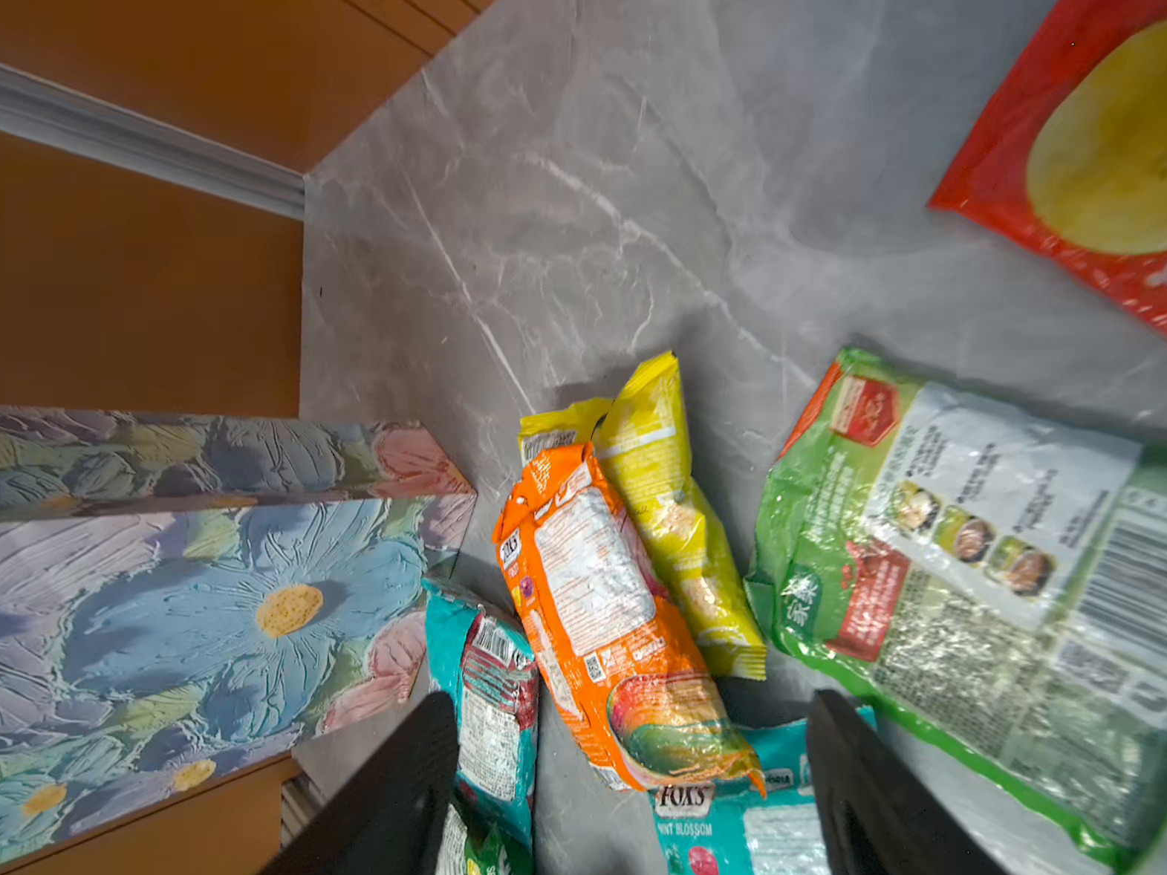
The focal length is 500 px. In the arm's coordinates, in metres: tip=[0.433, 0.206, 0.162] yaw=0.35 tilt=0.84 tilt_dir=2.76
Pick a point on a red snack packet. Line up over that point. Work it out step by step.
Red snack packet: pixel (1159, 155)
Going straight down, the gripper lands at: (859, 587)
Offset right in the image ≈ 0.090 m
Offset up in the image ≈ 0.130 m
Image right, in the arm's axes = (cos(yaw), sin(yaw)) = (cos(0.35), sin(0.35)) = (0.939, 0.343)
Image up, in the arm's axes = (-sin(yaw), cos(yaw)) = (-0.343, 0.939)
Move = offset right * image right + offset up * image up = 0.090 * (0.939, 0.343) + 0.130 * (-0.343, 0.939) = (0.040, 0.153) m
Target = tip + move = (0.433, 0.206) + (0.040, 0.153) = (0.473, 0.359) m
Length of the move = sqrt(0.040^2 + 0.153^2) = 0.158 m
Already lined up (within 0.02 m)? 0.158 >= 0.02, so no
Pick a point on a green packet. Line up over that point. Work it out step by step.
Green packet: pixel (1060, 591)
Going straight down, the gripper lands at: (859, 587)
Offset right in the image ≈ 0.063 m
Offset up in the image ≈ 0.009 m
Image right, in the arm's axes = (cos(yaw), sin(yaw)) = (cos(0.35), sin(0.35)) = (0.939, 0.343)
Image up, in the arm's axes = (-sin(yaw), cos(yaw)) = (-0.343, 0.939)
Move = offset right * image right + offset up * image up = 0.063 * (0.939, 0.343) + 0.009 * (-0.343, 0.939) = (0.056, 0.030) m
Target = tip + move = (0.433, 0.206) + (0.056, 0.030) = (0.489, 0.236) m
Length of the move = sqrt(0.056^2 + 0.030^2) = 0.064 m
Already lined up (within 0.02 m)? 0.064 >= 0.02, so no
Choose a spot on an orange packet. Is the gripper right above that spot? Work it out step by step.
Orange packet: pixel (614, 647)
Going straight down, the gripper lands at: (859, 587)
Offset right in the image ≈ -0.092 m
Offset up in the image ≈ -0.030 m
Image right, in the arm's axes = (cos(yaw), sin(yaw)) = (cos(0.35), sin(0.35)) = (0.939, 0.343)
Image up, in the arm's axes = (-sin(yaw), cos(yaw)) = (-0.343, 0.939)
Move = offset right * image right + offset up * image up = -0.092 * (0.939, 0.343) + (-0.030) * (-0.343, 0.939) = (-0.076, -0.060) m
Target = tip + move = (0.433, 0.206) + (-0.076, -0.060) = (0.357, 0.146) m
Length of the move = sqrt((-0.076)^2 + (-0.060)^2) = 0.097 m
Lined up (within 0.02 m)? 0.097 >= 0.02, so no
